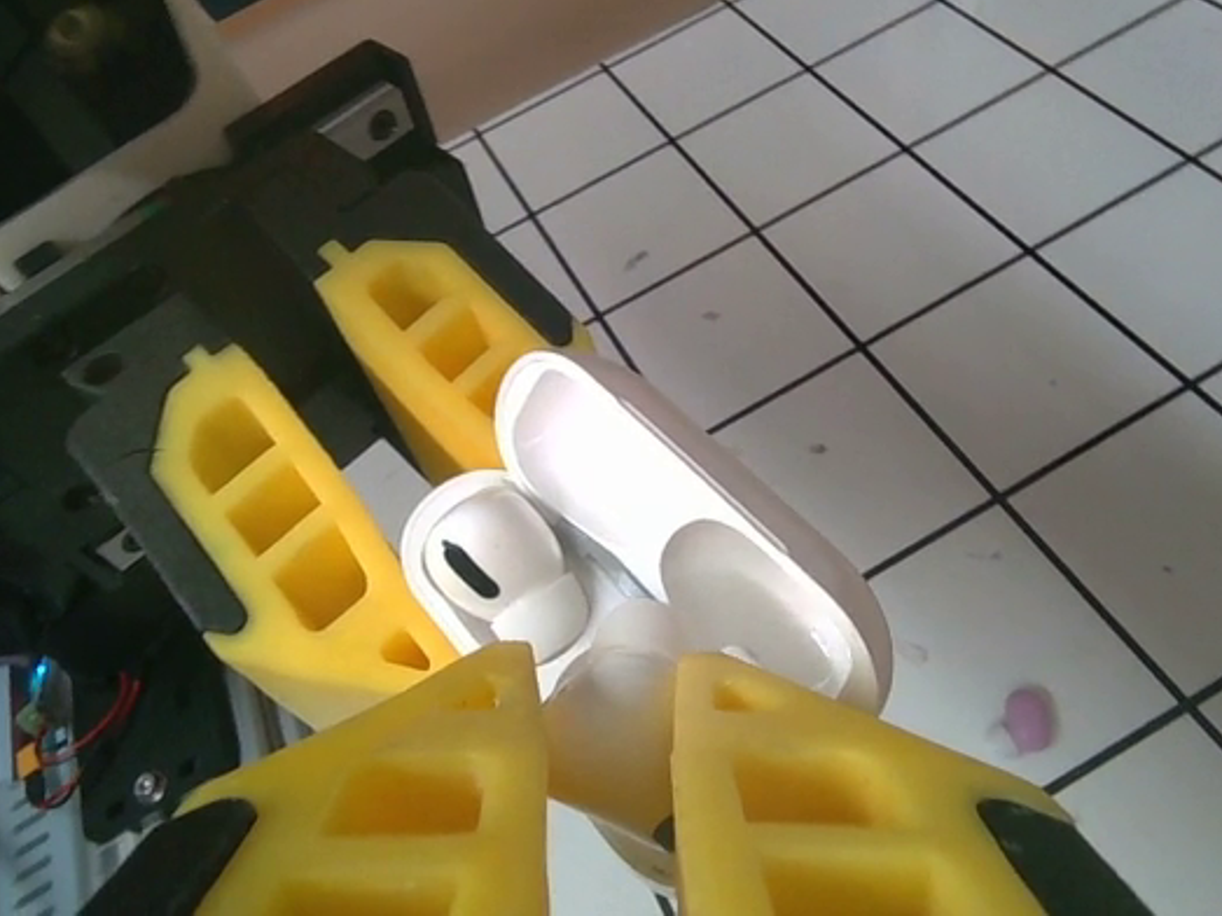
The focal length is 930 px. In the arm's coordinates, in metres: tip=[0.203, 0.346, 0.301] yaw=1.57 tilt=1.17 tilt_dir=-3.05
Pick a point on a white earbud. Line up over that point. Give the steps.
White earbud: pixel (491, 554)
Where the gripper would land: (613, 705)
Gap right in the picture ≈ -0.015 m
Gap up in the picture ≈ 0.020 m
Picture right, in the arm's axes = (cos(yaw), sin(yaw)) = (cos(1.57), sin(1.57)) = (0.001, 1.000)
Picture up, in the arm's axes = (-sin(yaw), cos(yaw)) = (-1.000, 0.001)
Move = gap right × picture right + gap up × picture up = -0.015 × (0.001, 1.000) + 0.020 × (-1.000, 0.001) = (-0.020, -0.015) m
Goal = tip + move = (0.203, 0.346) + (-0.020, -0.015) = (0.183, 0.331) m
Distance to move = √((-0.020)² + (-0.015)²) = 0.025 m
Lined up before the move (within 0.02 m)? 0.025 ≥ 0.02, so no
